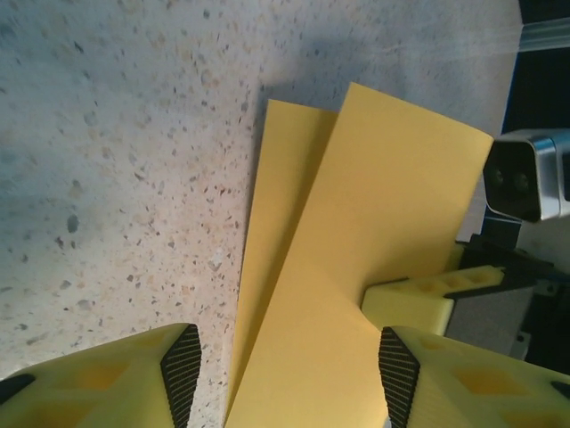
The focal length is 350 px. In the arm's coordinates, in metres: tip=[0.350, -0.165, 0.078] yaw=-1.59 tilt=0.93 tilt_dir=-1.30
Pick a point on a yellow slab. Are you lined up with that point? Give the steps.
Yellow slab: at (386, 205)
Where the gripper would land if it went straight down: (151, 276)
Error right in the image ≈ 0.083 m
Error up in the image ≈ 0.022 m
Image right, in the arm's axes = (cos(yaw), sin(yaw)) = (cos(-1.59), sin(-1.59)) = (-0.019, -1.000)
Image up, in the arm's axes = (-sin(yaw), cos(yaw)) = (1.000, -0.019)
Move = error right × image right + error up × image up = 0.083 × (-0.019, -1.000) + 0.022 × (1.000, -0.019) = (0.020, -0.083) m
New position = tip + move = (0.350, -0.165) + (0.020, -0.083) = (0.370, -0.248) m
Distance to move = √(0.020² + (-0.083)²) = 0.085 m
Lined up (within 0.02 m)? 0.085 ≥ 0.02, so no
